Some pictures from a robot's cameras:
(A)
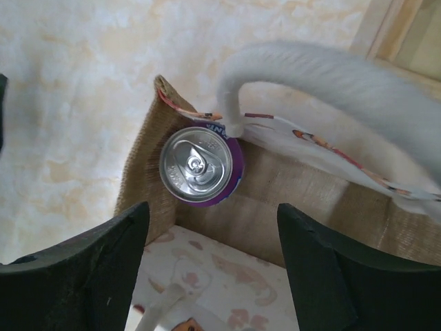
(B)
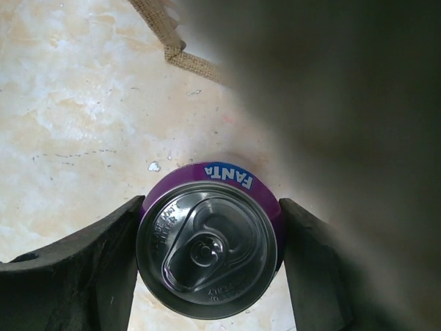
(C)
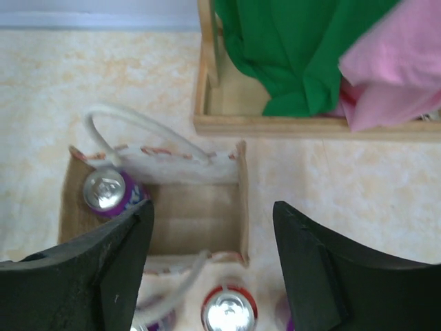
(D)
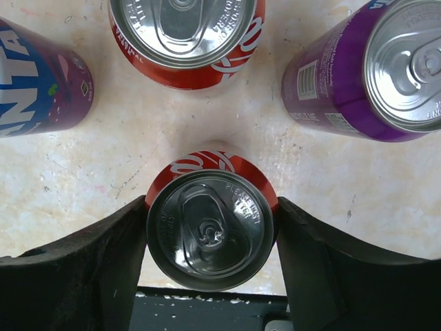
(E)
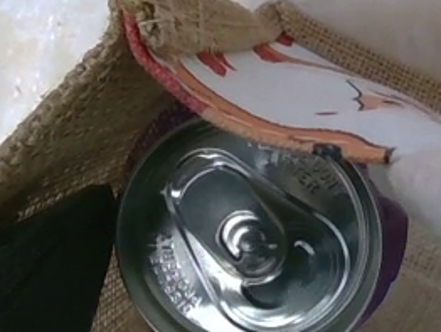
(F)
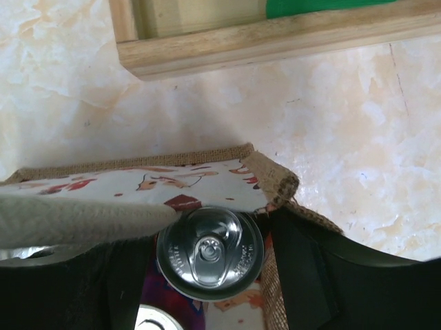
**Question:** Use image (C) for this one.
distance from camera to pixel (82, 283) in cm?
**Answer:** Approximately 7.0 centimeters

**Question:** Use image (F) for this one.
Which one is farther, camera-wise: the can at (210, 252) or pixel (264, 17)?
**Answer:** Pixel (264, 17)

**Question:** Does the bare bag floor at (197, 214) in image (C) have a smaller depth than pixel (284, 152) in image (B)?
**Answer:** No

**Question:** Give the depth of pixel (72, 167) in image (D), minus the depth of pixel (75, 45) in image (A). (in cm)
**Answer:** -10.7 centimeters

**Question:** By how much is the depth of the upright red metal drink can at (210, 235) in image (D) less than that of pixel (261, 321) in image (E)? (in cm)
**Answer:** 2.1 centimeters

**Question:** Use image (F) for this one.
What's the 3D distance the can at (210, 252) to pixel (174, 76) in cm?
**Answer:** Approximately 16.3 centimeters

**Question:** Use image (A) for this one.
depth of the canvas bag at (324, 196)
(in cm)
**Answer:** Approximately 28.7 centimeters

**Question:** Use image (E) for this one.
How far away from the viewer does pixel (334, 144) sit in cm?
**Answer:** Approximately 9.1 centimeters

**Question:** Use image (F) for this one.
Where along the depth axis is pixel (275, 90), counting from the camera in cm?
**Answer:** Approximately 23.8 centimeters

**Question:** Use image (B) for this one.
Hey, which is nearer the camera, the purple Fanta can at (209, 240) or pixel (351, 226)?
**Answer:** The purple Fanta can at (209, 240)

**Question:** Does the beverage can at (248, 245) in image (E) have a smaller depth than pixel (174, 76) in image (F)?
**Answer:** Yes

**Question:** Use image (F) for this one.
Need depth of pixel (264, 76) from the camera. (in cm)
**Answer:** Approximately 23.7 centimeters

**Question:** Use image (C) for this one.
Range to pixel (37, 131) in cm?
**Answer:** Approximately 50.0 centimeters

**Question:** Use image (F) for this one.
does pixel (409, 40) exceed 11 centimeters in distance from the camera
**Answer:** Yes

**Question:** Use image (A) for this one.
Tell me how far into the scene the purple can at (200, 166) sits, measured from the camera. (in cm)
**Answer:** Approximately 19.3 centimeters

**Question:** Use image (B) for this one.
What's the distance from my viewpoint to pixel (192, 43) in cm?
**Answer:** Approximately 21.2 centimeters

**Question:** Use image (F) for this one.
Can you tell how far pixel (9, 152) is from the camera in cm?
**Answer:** Approximately 24.5 centimeters

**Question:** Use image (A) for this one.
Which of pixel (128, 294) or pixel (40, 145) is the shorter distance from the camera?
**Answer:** Pixel (128, 294)

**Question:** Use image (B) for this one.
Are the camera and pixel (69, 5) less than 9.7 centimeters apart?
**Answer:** No

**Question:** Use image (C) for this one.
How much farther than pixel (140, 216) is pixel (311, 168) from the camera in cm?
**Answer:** Approximately 33.3 centimeters

